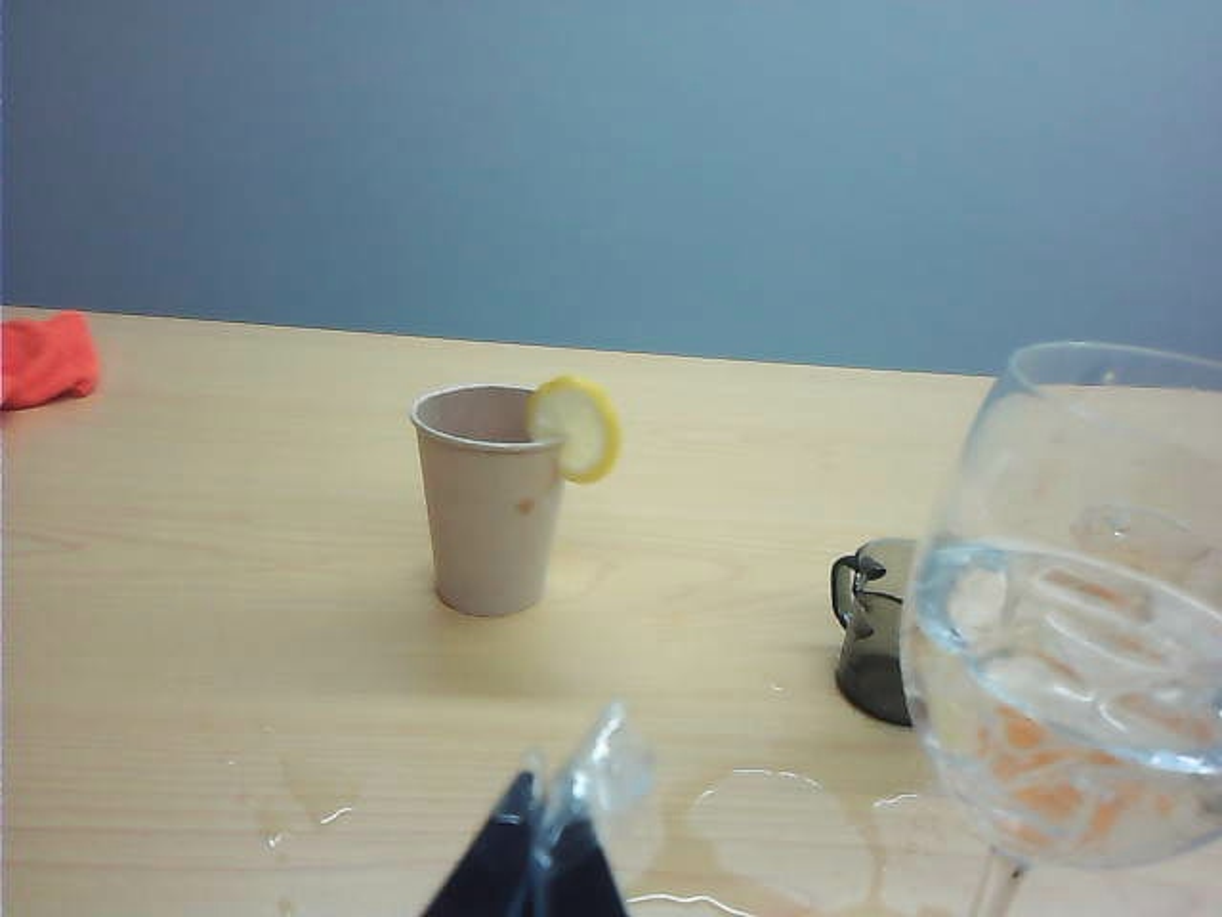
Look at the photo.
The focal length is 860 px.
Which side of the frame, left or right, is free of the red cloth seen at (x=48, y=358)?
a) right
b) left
a
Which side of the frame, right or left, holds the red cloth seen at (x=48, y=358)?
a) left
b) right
a
